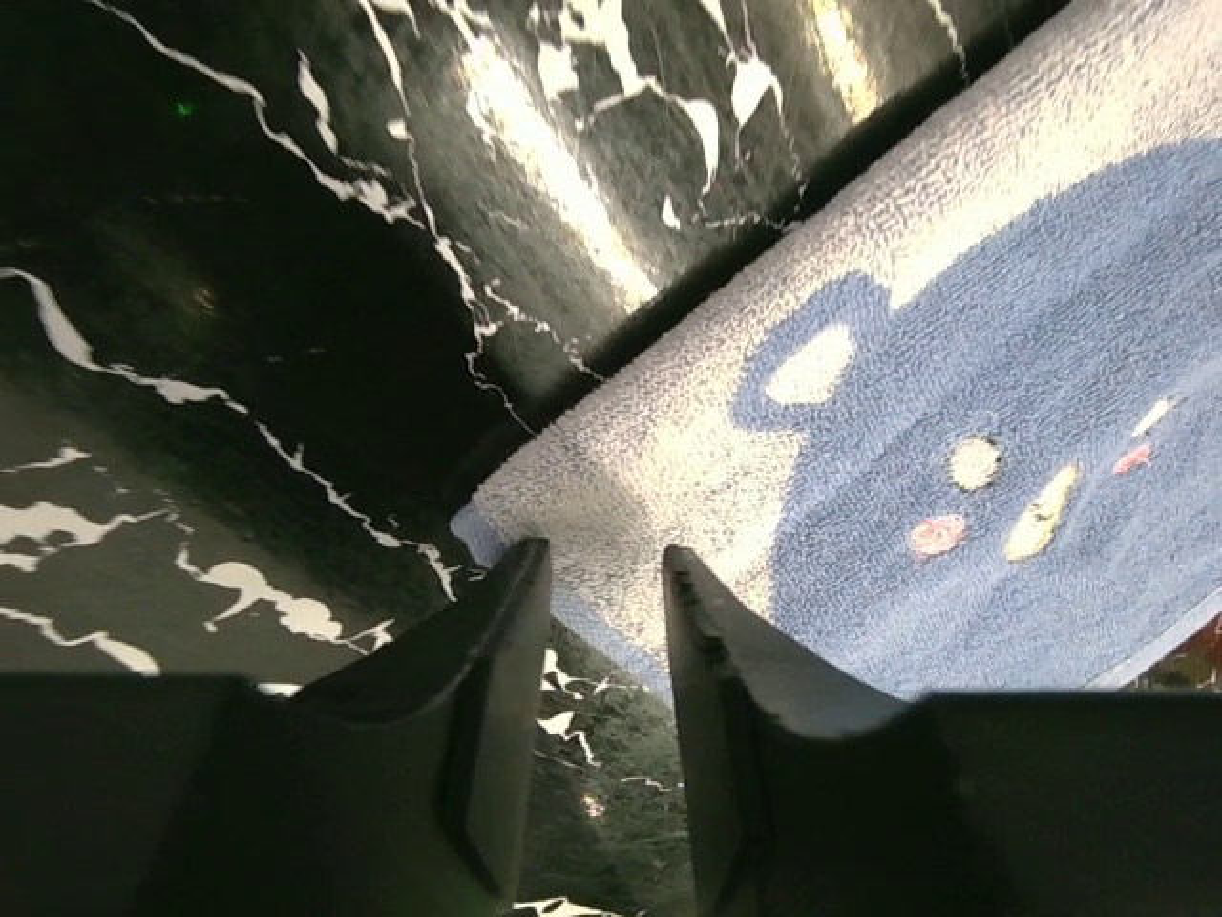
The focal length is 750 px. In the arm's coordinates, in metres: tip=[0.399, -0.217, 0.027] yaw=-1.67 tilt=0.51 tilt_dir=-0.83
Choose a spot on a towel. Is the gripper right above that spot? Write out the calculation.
Towel: pixel (930, 434)
Spot straight below the gripper: (596, 549)
Offset right in the picture ~ 0.081 m
Offset up in the picture ~ 0.014 m
Picture right, in the arm's axes = (cos(yaw), sin(yaw)) = (cos(-1.67), sin(-1.67)) = (-0.099, -0.995)
Picture up, in the arm's axes = (-sin(yaw), cos(yaw)) = (0.995, -0.099)
Move = offset right * picture right + offset up * picture up = 0.081 * (-0.099, -0.995) + 0.014 * (0.995, -0.099) = (0.006, -0.082) m
Goal = tip + move = (0.399, -0.217) + (0.006, -0.082) = (0.405, -0.299) m
Length of the move = sqrt(0.006**2 + (-0.082)**2) = 0.082 m
Lined up (within 0.02 m)? 0.082 >= 0.02, so no
